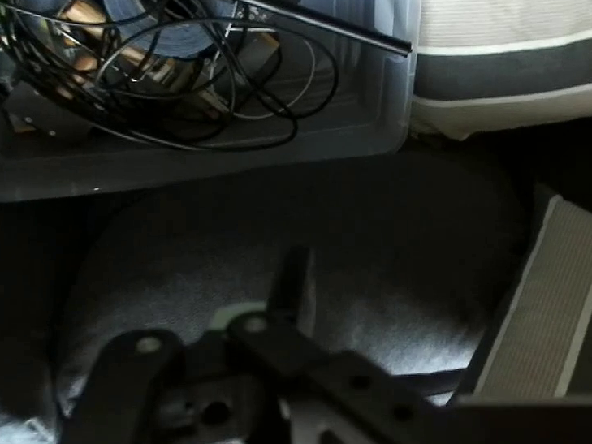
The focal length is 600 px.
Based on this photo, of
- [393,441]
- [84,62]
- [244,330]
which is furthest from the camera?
[84,62]

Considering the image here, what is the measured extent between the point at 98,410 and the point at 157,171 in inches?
28.06

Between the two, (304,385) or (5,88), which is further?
(5,88)

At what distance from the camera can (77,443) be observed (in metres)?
0.090

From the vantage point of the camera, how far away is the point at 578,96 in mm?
760

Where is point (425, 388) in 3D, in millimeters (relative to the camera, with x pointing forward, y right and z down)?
(781, 171, 220)

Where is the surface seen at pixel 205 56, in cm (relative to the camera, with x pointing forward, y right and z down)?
(80.4, -11.8, -22.1)

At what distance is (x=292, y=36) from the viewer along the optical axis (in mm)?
841

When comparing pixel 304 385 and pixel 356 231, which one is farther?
pixel 356 231

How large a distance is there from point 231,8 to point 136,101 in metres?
0.194

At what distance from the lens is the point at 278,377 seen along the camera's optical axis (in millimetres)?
98

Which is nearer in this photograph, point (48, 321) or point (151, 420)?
point (151, 420)

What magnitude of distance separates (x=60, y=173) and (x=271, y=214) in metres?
0.277

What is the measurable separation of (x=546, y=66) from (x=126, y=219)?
56.2cm

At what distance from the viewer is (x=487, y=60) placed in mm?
746

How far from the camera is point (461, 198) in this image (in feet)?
2.562

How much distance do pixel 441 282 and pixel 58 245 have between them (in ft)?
1.545

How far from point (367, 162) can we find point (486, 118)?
7.32 inches

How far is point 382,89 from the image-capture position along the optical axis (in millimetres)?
834

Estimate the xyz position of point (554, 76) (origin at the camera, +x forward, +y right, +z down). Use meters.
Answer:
(0.742, 0.337, -0.190)

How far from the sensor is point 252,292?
0.693m

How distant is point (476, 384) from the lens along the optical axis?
25.88 inches

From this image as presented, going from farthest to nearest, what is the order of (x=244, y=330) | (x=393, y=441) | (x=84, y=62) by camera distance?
(x=84, y=62)
(x=244, y=330)
(x=393, y=441)
